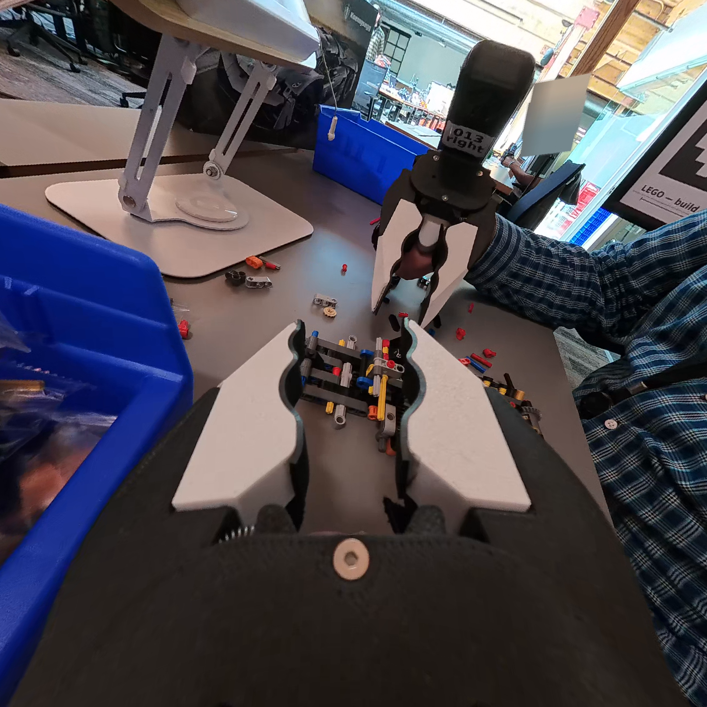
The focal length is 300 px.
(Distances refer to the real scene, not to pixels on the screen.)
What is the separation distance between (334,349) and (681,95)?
6153 millimetres

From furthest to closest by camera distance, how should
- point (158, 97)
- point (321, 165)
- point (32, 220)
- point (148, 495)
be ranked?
point (321, 165) → point (158, 97) → point (32, 220) → point (148, 495)

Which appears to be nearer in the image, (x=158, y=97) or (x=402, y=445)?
(x=402, y=445)

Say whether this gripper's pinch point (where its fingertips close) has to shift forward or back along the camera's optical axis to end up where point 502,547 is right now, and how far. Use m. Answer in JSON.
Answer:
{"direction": "back", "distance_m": 0.097}

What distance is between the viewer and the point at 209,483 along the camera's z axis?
0.212 ft

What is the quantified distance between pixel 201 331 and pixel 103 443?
4.97 inches

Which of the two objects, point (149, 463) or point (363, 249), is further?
point (363, 249)

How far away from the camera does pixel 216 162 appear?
360 millimetres

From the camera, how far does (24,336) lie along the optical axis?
0.12 meters

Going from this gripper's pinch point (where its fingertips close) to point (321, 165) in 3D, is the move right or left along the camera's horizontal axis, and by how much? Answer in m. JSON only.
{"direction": "left", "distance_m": 0.063}

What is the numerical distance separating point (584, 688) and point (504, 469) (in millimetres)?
34

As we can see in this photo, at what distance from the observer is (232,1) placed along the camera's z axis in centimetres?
16.7

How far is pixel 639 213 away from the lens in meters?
0.67

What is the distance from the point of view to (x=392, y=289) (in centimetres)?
36.7

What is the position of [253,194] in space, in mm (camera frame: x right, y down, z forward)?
(-136, -217, 404)

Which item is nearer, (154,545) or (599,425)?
(154,545)

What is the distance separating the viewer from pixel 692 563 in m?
0.23

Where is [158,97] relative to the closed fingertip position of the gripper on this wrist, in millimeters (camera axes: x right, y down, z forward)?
(-138, -165, 58)

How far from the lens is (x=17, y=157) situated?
11.18 inches

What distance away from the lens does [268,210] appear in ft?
1.28

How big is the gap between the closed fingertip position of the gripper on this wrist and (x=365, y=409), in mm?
81

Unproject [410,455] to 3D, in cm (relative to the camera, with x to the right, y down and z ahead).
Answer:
(1.4, 2.4, 7.1)

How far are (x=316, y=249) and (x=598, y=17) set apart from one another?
6286 mm

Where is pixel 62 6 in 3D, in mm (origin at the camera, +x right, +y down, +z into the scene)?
(-2647, -3149, 2694)

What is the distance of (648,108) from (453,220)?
6.28m

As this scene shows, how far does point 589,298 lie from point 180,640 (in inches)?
19.52

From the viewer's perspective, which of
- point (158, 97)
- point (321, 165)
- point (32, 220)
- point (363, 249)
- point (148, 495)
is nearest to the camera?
point (148, 495)
